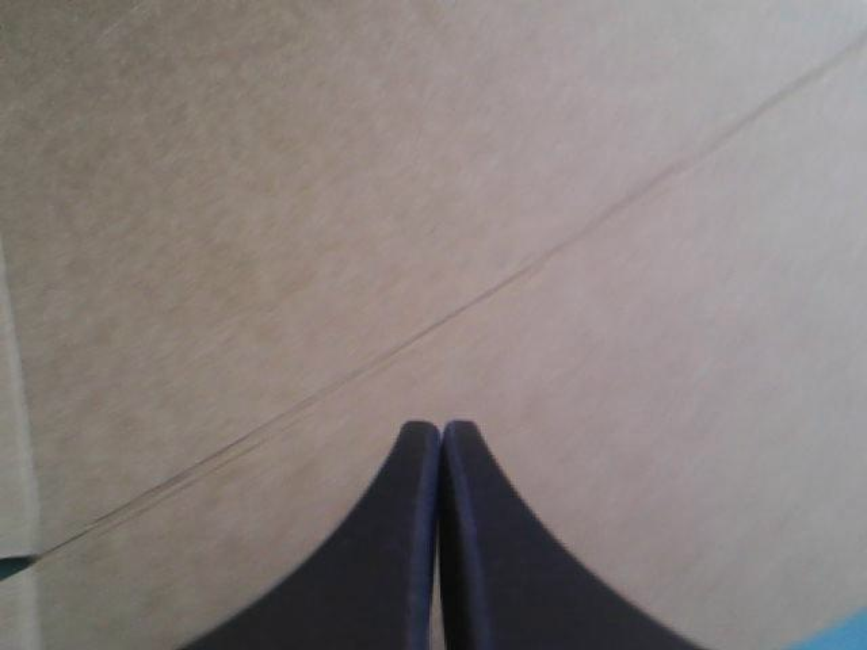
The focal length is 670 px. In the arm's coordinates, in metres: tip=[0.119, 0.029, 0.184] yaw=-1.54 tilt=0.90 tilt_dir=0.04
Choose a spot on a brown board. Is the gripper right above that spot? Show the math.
Brown board: pixel (405, 202)
Going straight down, the gripper lands at: (437, 571)
Gap right in the image ~ -0.015 m
Gap up in the image ~ 0.153 m
Image right, in the arm's axes = (cos(yaw), sin(yaw)) = (cos(-1.54), sin(-1.54)) = (0.031, -1.000)
Image up, in the arm's axes = (-sin(yaw), cos(yaw)) = (1.000, 0.031)
Move = gap right * image right + gap up * image up = -0.015 * (0.031, -1.000) + 0.153 * (1.000, 0.031) = (0.153, 0.020) m
Target = tip + move = (0.119, 0.029) + (0.153, 0.020) = (0.272, 0.049) m
Length of the move = sqrt(0.153**2 + 0.020**2) = 0.154 m
Lined up (within 0.02 m)? 0.154 >= 0.02, so no
